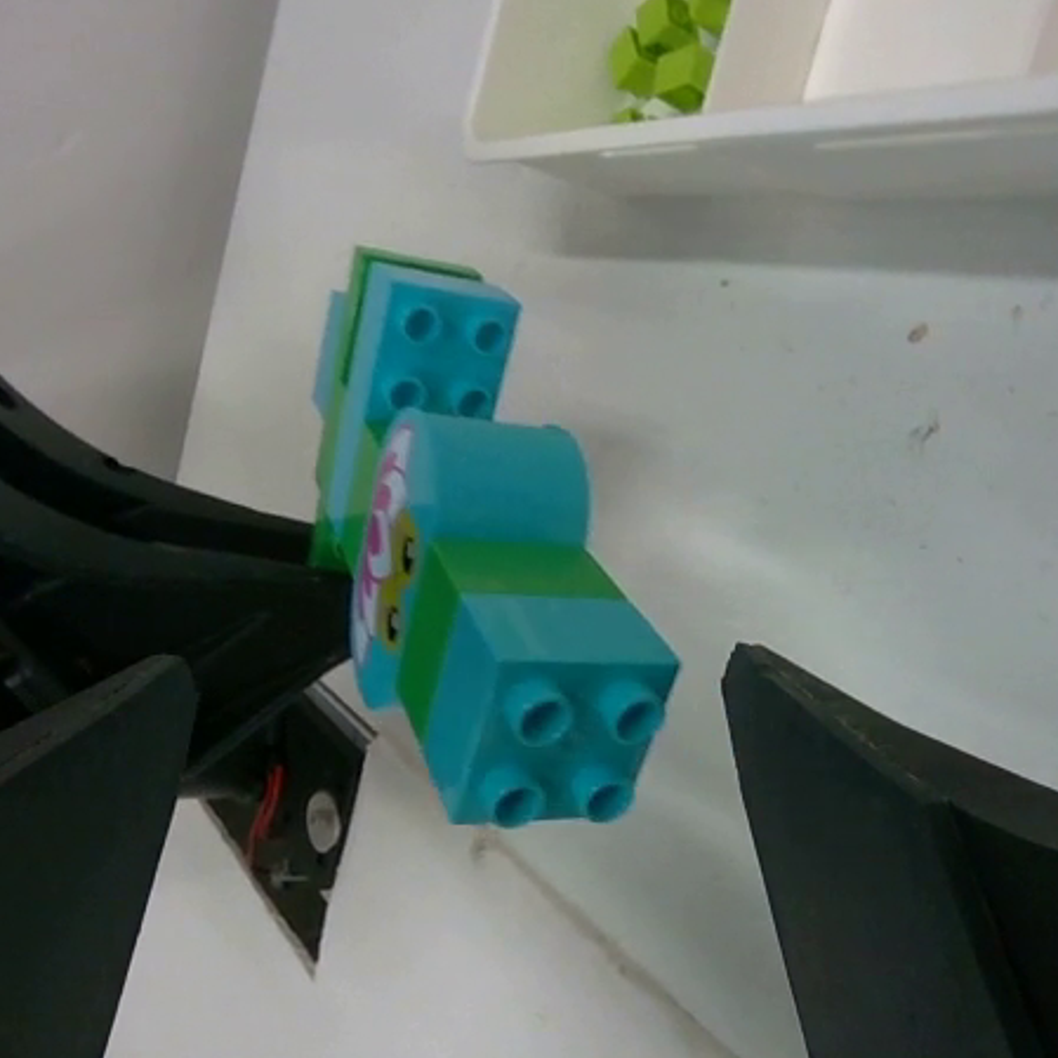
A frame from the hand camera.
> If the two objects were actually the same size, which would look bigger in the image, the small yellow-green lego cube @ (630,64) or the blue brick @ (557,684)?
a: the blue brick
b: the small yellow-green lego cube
a: the blue brick
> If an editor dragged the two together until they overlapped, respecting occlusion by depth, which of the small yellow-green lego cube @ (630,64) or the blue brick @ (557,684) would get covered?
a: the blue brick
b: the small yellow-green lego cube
b: the small yellow-green lego cube
